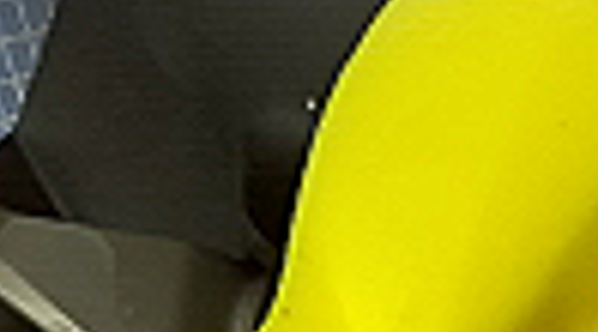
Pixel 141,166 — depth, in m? 0.357
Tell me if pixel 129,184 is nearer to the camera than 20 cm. no
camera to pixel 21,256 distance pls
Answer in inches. 8.0
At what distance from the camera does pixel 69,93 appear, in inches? 16.2
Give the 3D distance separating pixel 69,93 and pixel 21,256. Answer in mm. 234
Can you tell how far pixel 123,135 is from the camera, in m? 0.369
